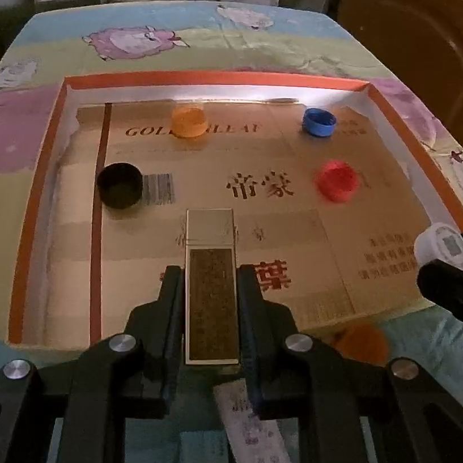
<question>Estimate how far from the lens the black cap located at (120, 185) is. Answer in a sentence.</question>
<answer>The camera is separated from the black cap located at (120, 185) by 8.5 inches.</answer>
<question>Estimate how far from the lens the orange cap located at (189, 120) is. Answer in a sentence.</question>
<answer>The camera is separated from the orange cap located at (189, 120) by 10.8 inches.</answer>
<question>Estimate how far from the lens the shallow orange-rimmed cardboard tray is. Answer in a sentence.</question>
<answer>The camera is separated from the shallow orange-rimmed cardboard tray by 7.0 inches.</answer>
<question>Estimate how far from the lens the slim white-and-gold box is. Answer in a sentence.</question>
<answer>The camera is separated from the slim white-and-gold box by 4.5 inches.</answer>
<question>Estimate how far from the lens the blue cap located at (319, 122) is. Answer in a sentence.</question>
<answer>The camera is separated from the blue cap located at (319, 122) by 11.5 inches.</answer>
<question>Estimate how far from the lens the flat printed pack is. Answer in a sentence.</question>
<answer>The camera is separated from the flat printed pack by 4.9 inches.</answer>
